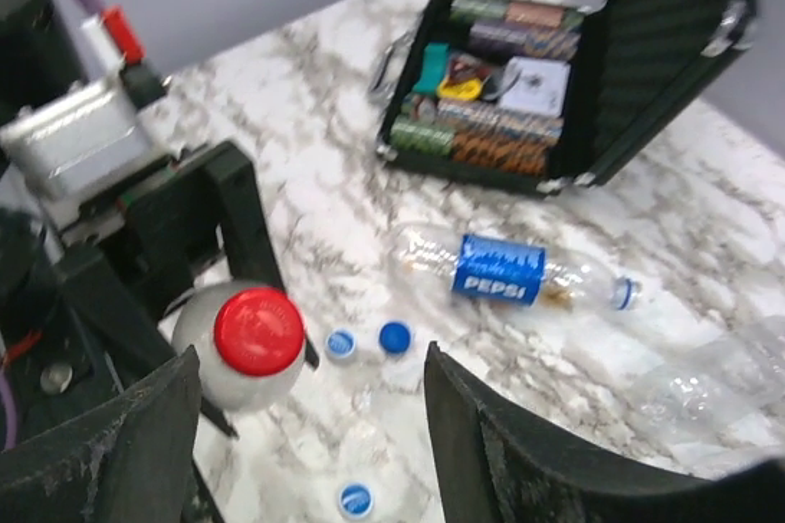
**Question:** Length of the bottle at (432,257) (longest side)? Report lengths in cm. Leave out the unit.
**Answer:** 23.9

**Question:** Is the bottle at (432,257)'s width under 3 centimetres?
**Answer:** No

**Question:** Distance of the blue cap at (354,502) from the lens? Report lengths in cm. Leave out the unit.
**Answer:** 46.6

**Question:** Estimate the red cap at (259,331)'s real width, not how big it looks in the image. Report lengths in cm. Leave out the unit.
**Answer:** 3.1

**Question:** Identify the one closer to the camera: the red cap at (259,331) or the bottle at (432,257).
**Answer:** red cap

